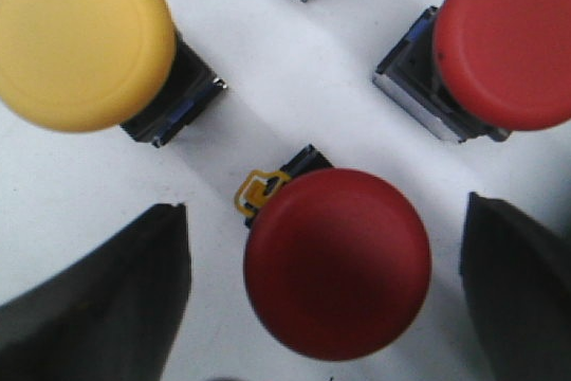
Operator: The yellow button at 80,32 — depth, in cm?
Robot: 11 cm
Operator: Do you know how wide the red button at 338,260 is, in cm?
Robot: 4 cm
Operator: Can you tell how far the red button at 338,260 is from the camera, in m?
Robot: 0.11 m
